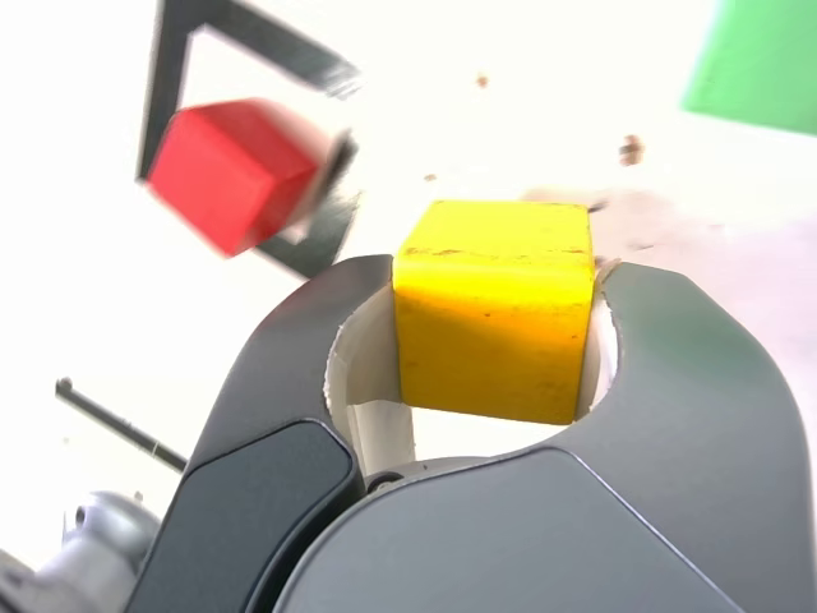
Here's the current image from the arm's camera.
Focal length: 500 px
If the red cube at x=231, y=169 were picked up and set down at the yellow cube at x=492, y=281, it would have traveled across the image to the right.
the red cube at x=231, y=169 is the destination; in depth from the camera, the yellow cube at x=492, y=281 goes farther
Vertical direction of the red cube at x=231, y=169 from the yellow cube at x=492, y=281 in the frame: up
